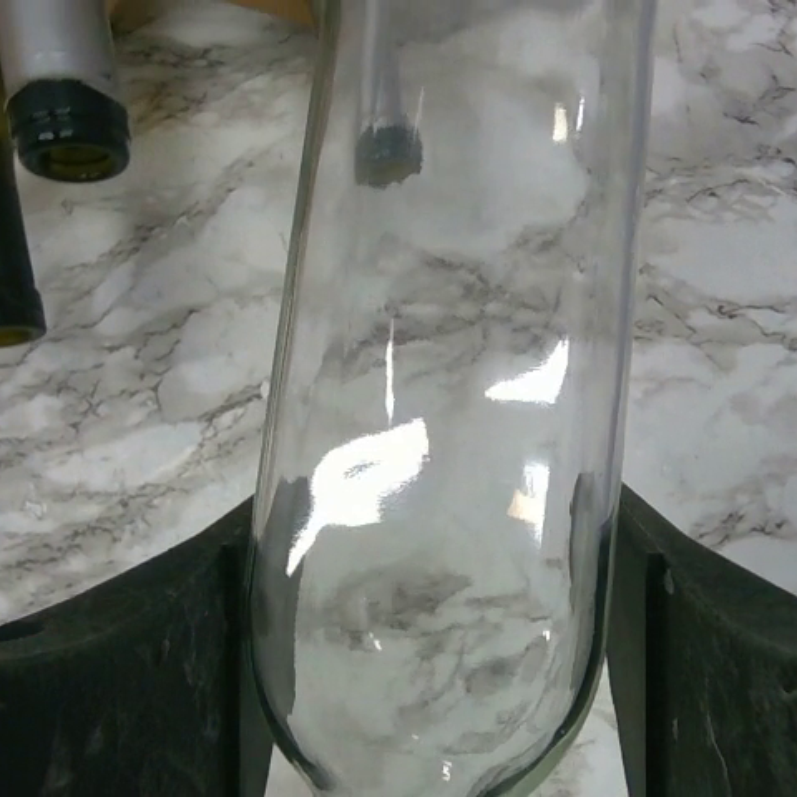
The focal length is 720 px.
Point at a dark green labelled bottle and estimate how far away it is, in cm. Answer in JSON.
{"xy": [70, 125], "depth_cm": 18.1}
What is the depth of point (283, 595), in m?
0.11
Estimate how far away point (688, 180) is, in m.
0.34
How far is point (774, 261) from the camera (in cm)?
33.7
